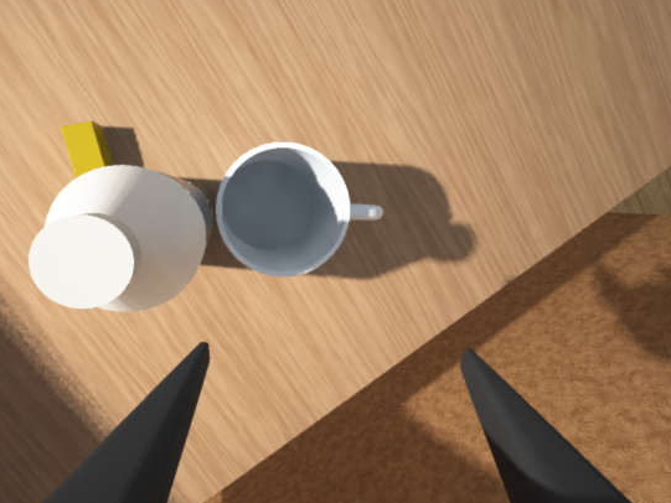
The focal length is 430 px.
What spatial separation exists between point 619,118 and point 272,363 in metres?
0.41

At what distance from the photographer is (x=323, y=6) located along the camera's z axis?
34.3 centimetres

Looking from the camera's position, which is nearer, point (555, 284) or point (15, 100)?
point (15, 100)

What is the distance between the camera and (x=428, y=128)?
380mm

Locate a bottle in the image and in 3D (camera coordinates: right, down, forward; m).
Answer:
(108,247), at (-0.072, -0.001, 0.134)

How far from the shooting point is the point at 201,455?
1.210 feet

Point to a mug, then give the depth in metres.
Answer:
(285, 209), 0.354 metres

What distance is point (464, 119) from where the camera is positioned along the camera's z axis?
388mm

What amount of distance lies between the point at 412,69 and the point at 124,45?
232mm

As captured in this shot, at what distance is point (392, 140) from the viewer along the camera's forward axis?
0.37m

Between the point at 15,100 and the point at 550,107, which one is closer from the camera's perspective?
the point at 15,100

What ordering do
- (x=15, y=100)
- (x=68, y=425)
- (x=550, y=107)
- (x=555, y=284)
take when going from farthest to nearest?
(x=555, y=284) > (x=550, y=107) > (x=68, y=425) > (x=15, y=100)

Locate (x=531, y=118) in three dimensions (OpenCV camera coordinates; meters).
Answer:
(0.186, -0.126, 0.405)

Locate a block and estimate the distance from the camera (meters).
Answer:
(86, 146), 0.292 meters

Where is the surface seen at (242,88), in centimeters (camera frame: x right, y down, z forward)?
(-7.4, -13.1, 33.6)

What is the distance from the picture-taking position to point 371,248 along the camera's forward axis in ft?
1.25

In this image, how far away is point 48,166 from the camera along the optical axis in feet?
1.02

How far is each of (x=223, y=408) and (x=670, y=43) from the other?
55.8cm

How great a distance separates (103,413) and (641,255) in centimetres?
99.1

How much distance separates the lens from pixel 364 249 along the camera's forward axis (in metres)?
0.38
